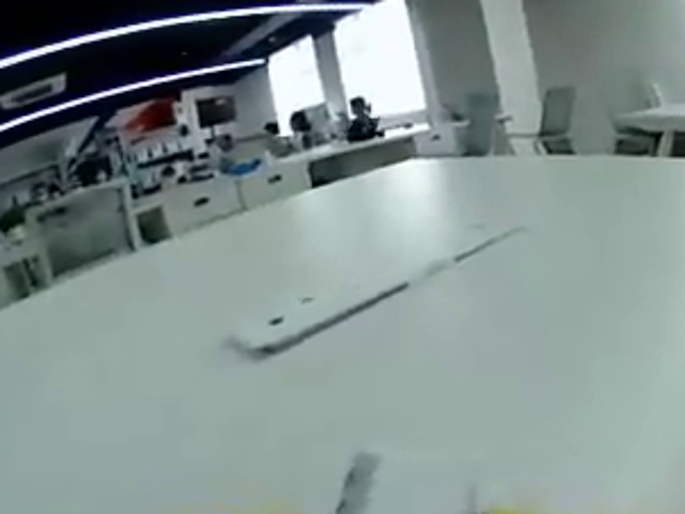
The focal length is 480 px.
Please compute the straight-line distance between pixel column 463, row 485 and pixel column 185, row 328.
Options: 30.6 cm | 55.6 cm

30.6 cm

Does pixel column 638, row 353 fall at a range of less than 30 cm from the camera?
Options: No | Yes

Yes

How far away does pixel column 611, row 167 sit from the point where this was shot?
Options: 102.6 cm | 64.0 cm

64.0 cm

How far back from the lens is pixel column 595, row 64?
Options: 409.0 cm | 274.4 cm | 609.6 cm | 184.2 cm

409.0 cm

From the camera's point of view, is pixel column 185, row 328 more than 60 cm away?
Options: Yes | No

No

